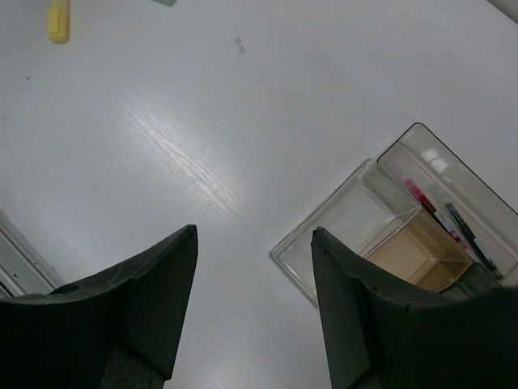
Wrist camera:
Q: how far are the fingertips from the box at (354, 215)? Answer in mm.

286mm.

